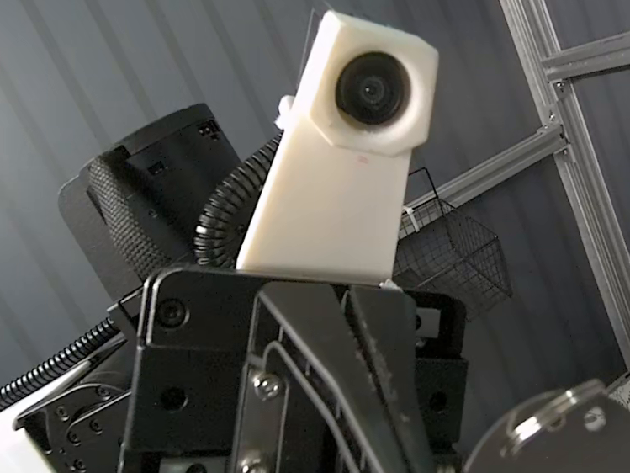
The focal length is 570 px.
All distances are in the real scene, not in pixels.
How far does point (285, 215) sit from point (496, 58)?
0.70 m

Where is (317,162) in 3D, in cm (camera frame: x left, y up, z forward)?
(-0.2, 2.1, 17.1)

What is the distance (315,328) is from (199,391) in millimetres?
44

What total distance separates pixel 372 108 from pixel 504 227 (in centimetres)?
69.2

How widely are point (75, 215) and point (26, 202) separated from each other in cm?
49.5

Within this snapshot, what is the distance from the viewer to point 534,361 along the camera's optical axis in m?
0.84

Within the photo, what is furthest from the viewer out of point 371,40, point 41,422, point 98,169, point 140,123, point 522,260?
point 522,260

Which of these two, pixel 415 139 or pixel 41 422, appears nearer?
pixel 415 139

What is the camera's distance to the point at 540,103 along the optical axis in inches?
31.07

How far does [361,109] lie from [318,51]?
1.9 cm

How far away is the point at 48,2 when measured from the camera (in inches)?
27.27

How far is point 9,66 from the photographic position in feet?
2.28

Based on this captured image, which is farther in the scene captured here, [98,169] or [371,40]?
[98,169]

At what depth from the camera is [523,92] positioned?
78.9cm

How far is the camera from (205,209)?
22.5 centimetres

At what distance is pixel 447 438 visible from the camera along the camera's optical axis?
0.630 ft

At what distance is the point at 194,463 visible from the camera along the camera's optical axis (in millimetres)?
182

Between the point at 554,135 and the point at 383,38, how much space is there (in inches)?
28.33

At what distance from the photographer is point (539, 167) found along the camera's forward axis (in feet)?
2.64

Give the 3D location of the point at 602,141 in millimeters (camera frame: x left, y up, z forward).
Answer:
(-422, 132, 757)

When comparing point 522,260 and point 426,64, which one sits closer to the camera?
point 426,64

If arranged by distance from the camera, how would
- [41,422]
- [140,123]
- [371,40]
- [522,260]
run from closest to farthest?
[371,40], [41,422], [140,123], [522,260]

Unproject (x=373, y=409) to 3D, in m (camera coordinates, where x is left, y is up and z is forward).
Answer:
(-0.013, -0.034, 0.121)
